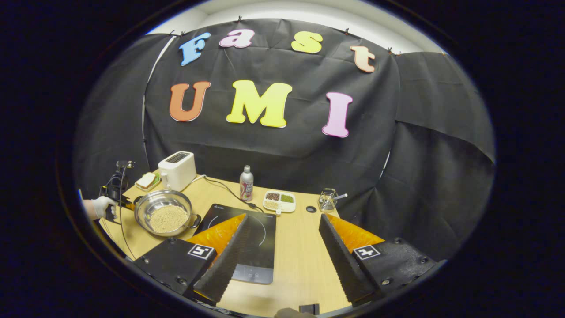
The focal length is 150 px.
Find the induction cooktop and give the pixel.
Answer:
[247, 240]

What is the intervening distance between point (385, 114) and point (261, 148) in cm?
87.2

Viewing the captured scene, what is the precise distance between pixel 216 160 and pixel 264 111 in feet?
1.474

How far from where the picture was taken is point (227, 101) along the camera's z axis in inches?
28.50

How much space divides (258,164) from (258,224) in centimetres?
44.7

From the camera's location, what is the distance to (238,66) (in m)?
0.662

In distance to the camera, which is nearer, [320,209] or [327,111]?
[320,209]

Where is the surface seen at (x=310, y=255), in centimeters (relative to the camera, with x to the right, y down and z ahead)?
(9.7, 37.3, 39.5)

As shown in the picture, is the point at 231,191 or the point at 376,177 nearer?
the point at 231,191

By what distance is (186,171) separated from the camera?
0.641 metres

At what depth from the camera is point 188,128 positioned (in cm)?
75.2

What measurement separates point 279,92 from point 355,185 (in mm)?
831

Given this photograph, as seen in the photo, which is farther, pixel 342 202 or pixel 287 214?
pixel 342 202

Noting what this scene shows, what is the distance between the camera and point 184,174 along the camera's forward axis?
62.3cm

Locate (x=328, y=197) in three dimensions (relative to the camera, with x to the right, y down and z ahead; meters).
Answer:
(0.221, 0.194, 0.645)

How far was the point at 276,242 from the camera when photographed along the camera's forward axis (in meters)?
0.440

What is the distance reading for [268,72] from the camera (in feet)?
2.264

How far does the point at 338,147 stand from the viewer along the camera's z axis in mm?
807
